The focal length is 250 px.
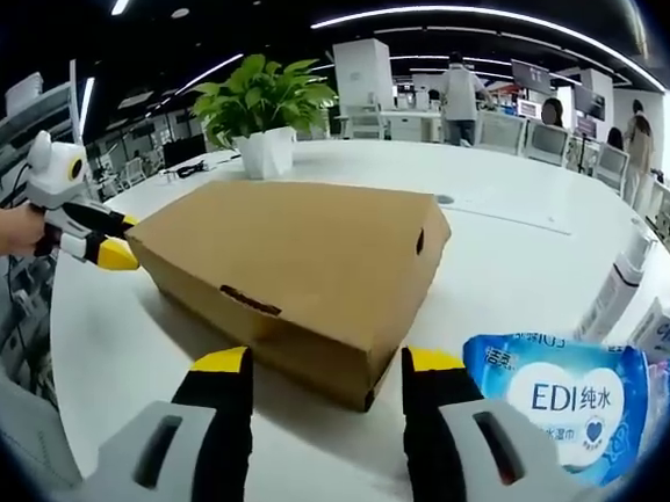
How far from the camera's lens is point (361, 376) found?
0.091 metres

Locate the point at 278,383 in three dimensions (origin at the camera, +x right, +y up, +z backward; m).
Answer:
(-0.041, -0.099, -0.160)

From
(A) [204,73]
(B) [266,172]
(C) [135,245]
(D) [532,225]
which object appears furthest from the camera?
(A) [204,73]

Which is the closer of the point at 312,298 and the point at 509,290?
the point at 312,298

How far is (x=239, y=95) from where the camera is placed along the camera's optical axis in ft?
1.542

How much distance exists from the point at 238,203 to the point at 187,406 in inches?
6.97

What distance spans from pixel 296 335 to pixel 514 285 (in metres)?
0.234

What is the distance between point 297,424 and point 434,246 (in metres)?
0.152

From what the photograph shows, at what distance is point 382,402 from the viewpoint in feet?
0.461

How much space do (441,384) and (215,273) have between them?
12.1cm

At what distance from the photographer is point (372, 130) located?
2944mm

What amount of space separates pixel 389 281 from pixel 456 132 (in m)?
2.715

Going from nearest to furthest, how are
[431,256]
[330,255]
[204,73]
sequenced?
[330,255] < [431,256] < [204,73]

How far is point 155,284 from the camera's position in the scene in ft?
0.894

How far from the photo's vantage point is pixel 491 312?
187 millimetres

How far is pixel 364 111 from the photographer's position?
290.2cm

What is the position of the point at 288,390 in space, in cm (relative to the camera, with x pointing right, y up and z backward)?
(-3.3, -10.2, -15.5)

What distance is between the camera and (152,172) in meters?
4.449

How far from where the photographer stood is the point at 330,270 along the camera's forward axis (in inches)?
4.55

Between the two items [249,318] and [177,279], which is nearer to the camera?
[249,318]

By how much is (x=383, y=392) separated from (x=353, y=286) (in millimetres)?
96

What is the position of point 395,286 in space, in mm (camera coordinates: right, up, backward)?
(26, -16, -103)

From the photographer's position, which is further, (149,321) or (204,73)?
(204,73)
